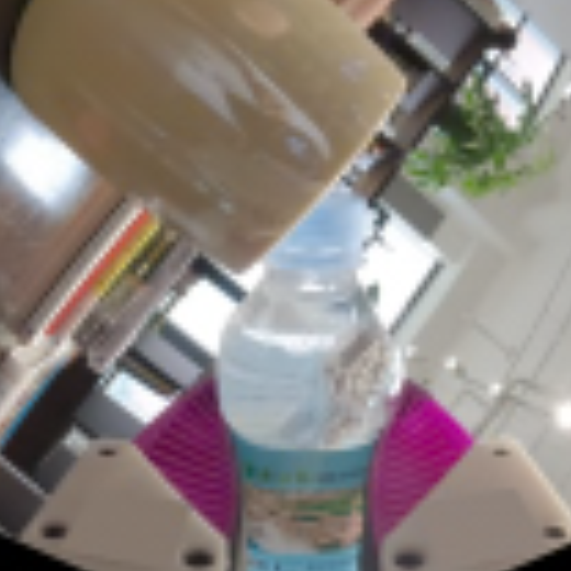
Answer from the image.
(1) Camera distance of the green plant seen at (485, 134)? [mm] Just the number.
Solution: 1708
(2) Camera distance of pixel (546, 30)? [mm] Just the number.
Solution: 2451
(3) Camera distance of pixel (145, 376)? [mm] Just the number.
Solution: 1553
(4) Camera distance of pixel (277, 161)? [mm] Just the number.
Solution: 94
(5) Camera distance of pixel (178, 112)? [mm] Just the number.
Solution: 92
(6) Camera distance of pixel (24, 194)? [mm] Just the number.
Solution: 188
